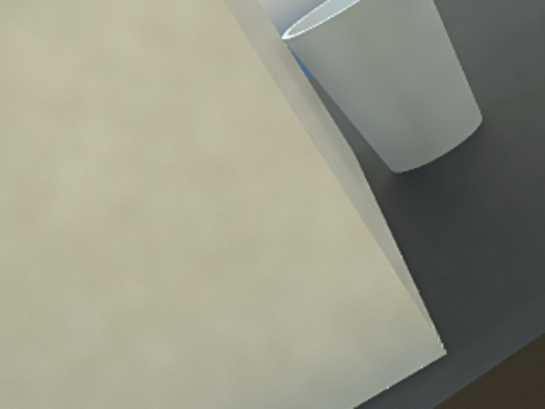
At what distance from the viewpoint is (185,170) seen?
335 millimetres

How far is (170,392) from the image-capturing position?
0.35 m

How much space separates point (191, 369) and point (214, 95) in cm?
8.7

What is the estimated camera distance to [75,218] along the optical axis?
0.34 meters

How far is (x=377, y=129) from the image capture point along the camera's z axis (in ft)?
1.78

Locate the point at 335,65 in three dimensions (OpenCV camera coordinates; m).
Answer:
(0.030, -0.066, 0.529)

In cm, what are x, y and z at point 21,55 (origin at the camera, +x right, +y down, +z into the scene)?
(-7.4, -4.4, 32.5)

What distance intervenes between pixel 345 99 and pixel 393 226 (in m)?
0.08

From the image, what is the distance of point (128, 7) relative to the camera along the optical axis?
1.059ft

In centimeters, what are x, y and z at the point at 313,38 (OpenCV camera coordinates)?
(1.9, -7.9, 52.4)

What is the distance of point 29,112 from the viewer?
330 mm

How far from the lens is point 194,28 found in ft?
1.06

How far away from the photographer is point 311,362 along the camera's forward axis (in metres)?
0.35

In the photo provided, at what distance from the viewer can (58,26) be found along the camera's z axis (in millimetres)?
324
